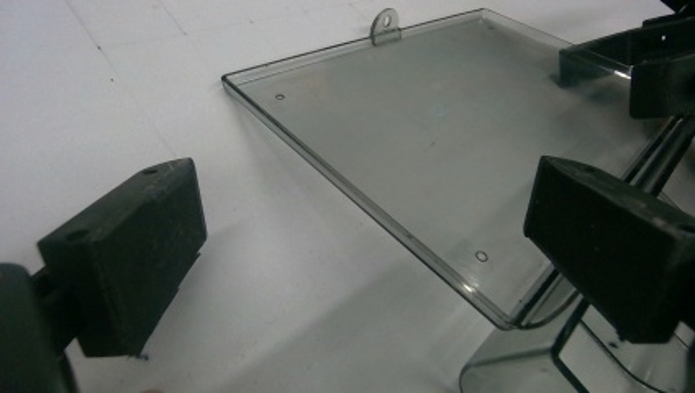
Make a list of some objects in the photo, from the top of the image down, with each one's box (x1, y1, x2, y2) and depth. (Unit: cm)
clear plastic tray: [223, 10, 656, 329], 16.1 cm
black plastic part: [525, 157, 695, 342], 6.3 cm
black plastic part: [38, 159, 207, 357], 6.3 cm

